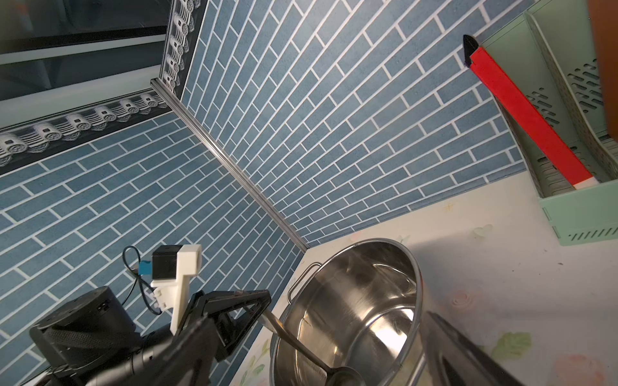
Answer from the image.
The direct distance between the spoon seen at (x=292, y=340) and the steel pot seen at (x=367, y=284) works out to 195 mm.
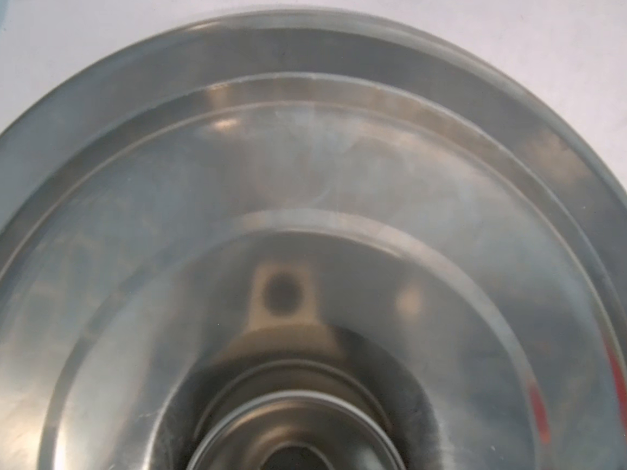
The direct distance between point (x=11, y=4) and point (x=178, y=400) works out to 134 mm.
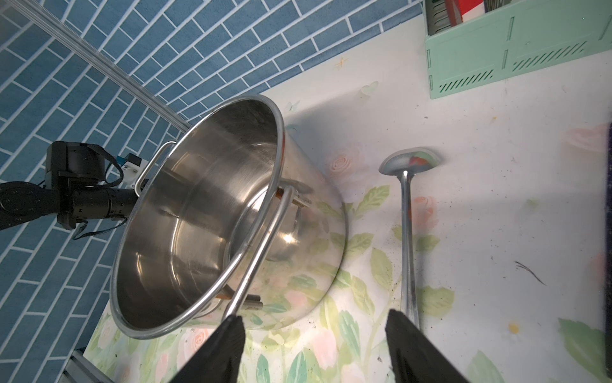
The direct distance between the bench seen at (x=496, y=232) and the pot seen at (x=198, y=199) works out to 417 mm.
